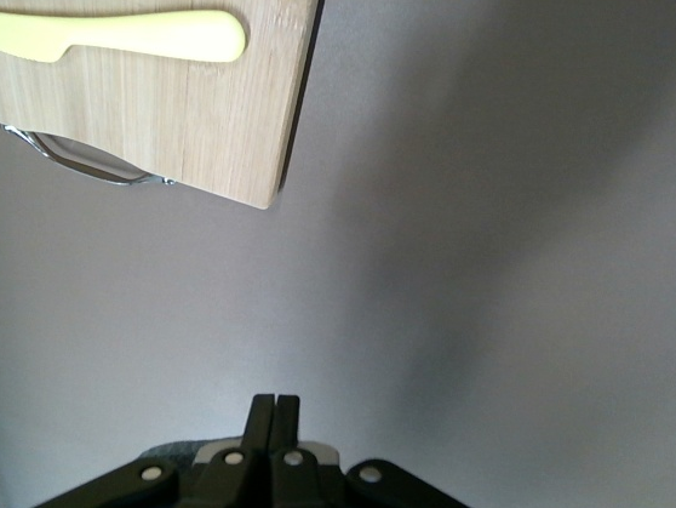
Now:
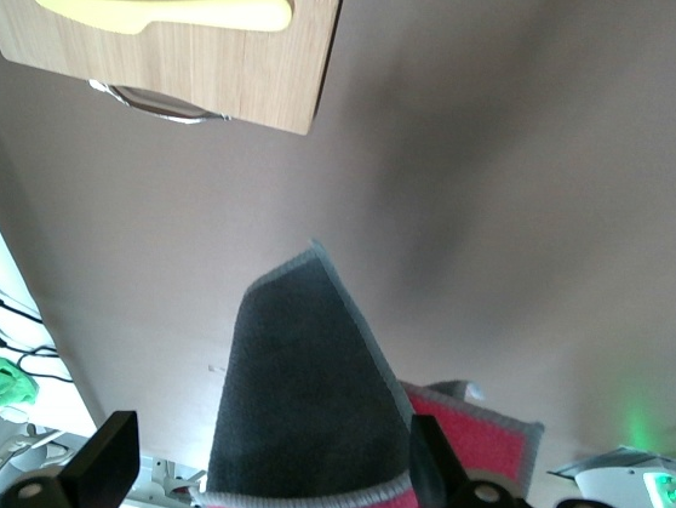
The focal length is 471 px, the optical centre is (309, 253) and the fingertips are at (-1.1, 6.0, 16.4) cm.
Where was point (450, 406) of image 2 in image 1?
out of view
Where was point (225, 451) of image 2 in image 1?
out of view
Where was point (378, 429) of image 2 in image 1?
out of view
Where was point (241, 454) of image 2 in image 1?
out of view
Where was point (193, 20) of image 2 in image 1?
[122, 44]
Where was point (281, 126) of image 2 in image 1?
[234, 196]
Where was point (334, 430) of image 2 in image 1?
out of view
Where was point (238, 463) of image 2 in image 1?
out of view
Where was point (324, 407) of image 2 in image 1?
out of view
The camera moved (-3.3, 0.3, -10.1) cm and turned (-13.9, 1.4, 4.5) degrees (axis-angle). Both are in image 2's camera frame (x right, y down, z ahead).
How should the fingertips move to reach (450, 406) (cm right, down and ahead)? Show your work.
In image 1: out of view, so can't triangulate
Depth by eye ≈ 21.7 cm
Right of the camera = (x − centre x) × depth / focal length = (450 − 309) × 21.7 / 471 = 6.5 cm
Down from the camera = (y − centre y) × depth / focal length = (406 − 253) × 21.7 / 471 = 7.0 cm
From the fingertips = (right, down, depth) − fingertips = (6.5, 7.0, 21.7) − (-1.1, 6.0, 16.4) = (7.6, 1.0, 5.3) cm
If I closed now, would that point be between the fingertips? no
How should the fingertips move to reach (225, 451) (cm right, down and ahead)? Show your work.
In image 1: out of view, so can't triangulate
Depth by eye ≈ 21.3 cm
Right of the camera = (x − centre x) × depth / focal length = (225 − 309) × 21.3 / 471 = -3.8 cm
Down from the camera = (y − centre y) × depth / focal length = (451 − 253) × 21.3 / 471 = 9.0 cm
From the fingertips = (right, down, depth) − fingertips = (-3.8, 9.0, 21.3) − (-1.1, 6.0, 16.4) = (-2.7, 3.0, 4.9) cm
If I closed now, would that point be between the fingertips? no
